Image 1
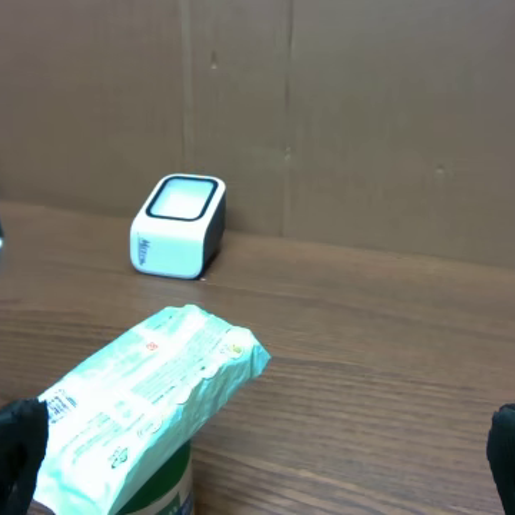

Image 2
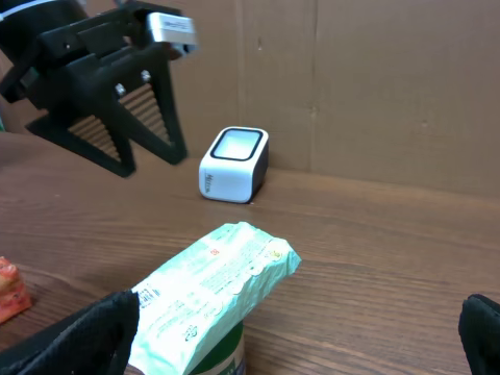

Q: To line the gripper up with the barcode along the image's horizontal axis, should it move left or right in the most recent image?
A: Left.
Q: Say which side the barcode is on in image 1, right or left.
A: Left.
